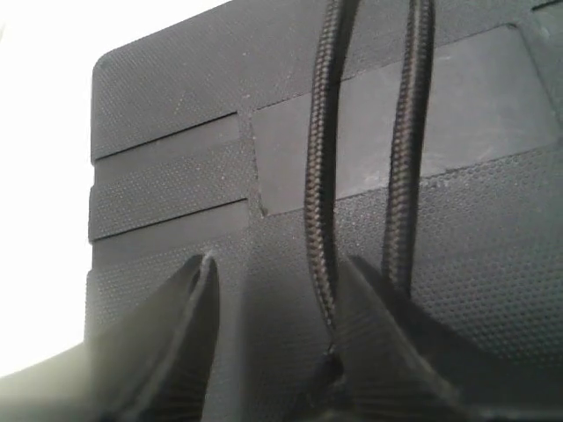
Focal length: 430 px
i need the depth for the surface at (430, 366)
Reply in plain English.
The depth is 2.5 inches.
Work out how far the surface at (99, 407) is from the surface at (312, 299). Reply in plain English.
They're about 3.4 inches apart.
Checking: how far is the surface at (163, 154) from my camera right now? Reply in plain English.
6.5 inches or so.
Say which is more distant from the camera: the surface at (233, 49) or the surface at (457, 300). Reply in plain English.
I think the surface at (233, 49).
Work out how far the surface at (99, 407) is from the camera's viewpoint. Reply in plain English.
The camera is 2.0 inches from the surface at (99, 407).
